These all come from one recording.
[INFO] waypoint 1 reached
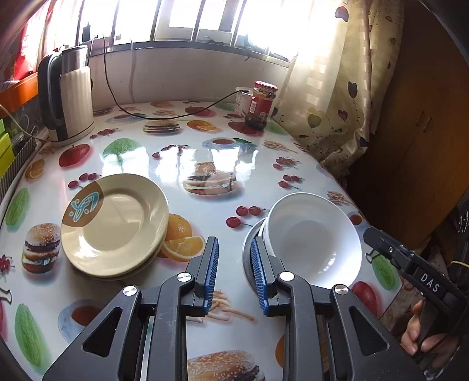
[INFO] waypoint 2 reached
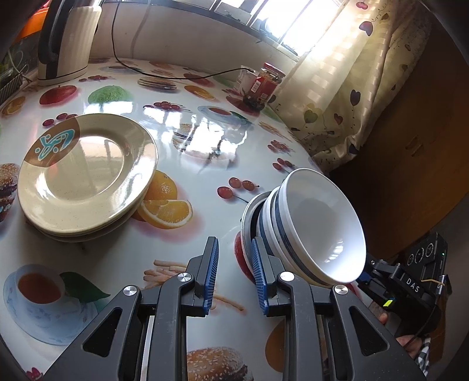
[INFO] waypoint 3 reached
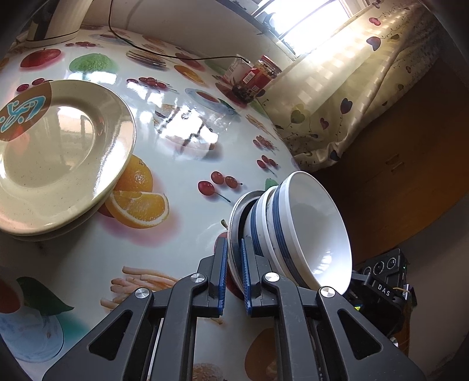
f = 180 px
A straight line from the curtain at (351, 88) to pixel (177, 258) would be 740 mm long.
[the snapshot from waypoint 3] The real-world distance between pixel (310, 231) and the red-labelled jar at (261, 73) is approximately 391 mm.
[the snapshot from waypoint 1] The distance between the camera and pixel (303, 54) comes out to 452 mm.
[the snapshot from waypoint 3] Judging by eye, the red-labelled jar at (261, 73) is 361 mm from the camera.
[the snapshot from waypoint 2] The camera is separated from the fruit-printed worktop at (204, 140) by 263 mm.
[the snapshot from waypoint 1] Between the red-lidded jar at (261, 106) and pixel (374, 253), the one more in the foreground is pixel (374, 253).
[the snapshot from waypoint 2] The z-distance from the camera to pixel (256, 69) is 554 mm.
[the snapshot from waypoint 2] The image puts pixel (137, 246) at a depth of 134 mm.
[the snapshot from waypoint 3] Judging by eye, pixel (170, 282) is 118 mm from the camera.
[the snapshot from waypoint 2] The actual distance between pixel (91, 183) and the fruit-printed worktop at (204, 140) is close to 180 mm.
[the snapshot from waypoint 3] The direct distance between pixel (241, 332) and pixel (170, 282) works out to 80 mm.
